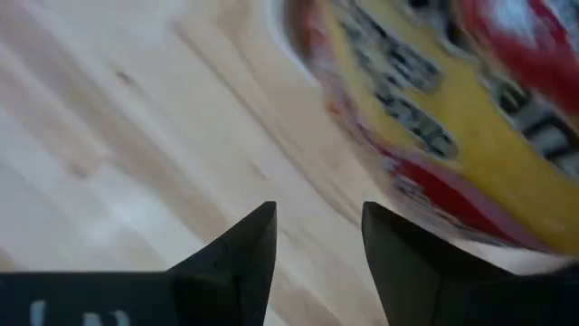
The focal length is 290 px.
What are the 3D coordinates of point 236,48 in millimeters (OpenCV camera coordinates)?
(-41, -82, 205)

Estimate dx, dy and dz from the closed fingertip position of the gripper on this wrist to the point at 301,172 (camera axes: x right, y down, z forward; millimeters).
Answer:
(-5, -12, 120)

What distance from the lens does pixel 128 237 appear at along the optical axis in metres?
0.273

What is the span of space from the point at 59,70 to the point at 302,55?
193mm

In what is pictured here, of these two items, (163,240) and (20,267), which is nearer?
(163,240)

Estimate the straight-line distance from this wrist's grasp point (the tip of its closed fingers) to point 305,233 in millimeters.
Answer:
142

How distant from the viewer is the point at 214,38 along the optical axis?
20.5 cm

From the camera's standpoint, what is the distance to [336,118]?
212 millimetres

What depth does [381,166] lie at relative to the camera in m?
0.219

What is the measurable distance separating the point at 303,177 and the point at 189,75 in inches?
4.51

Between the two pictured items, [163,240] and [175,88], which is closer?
[175,88]

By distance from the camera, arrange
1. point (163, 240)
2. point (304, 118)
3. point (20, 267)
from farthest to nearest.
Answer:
point (20, 267), point (163, 240), point (304, 118)

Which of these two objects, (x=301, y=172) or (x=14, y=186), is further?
(x=14, y=186)

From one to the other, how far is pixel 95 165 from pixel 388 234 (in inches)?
10.38

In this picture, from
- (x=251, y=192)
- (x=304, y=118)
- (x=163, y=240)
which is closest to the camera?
(x=304, y=118)

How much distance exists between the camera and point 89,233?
27.7cm

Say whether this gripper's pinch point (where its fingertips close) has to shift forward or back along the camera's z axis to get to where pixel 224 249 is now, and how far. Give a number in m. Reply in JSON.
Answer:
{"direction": "back", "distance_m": 0.041}

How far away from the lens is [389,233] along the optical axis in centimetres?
7.8

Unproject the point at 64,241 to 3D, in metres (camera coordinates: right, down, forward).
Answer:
(-0.227, 0.076, 0.284)

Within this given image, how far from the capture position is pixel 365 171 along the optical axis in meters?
0.222

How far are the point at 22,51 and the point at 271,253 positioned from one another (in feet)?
0.894

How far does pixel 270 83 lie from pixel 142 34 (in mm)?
100

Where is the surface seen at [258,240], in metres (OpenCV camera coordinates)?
(-0.009, 0.019, 0.073)

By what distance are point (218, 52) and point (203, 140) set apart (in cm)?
6.8

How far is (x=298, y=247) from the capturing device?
0.251m

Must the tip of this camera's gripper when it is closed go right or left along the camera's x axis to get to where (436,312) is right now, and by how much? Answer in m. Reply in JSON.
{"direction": "right", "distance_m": 0.018}

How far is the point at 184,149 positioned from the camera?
23.6 cm
